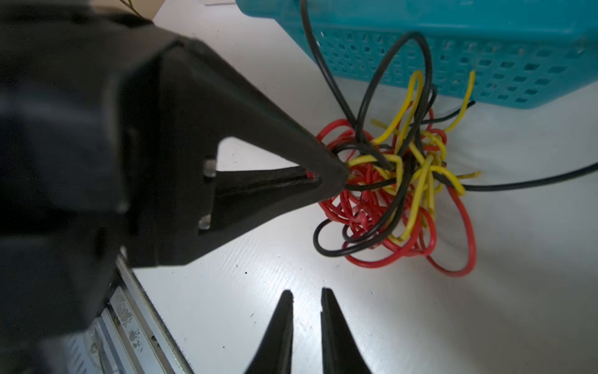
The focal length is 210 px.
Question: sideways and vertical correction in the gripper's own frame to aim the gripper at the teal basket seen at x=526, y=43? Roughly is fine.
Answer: Shift 11 cm to the right and 10 cm up.

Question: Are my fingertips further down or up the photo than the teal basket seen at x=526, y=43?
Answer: The fingertips are further down in the photo.

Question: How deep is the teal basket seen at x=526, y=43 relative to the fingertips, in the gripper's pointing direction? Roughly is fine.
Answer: 6 cm.

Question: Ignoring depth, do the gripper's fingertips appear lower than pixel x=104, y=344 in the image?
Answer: No.

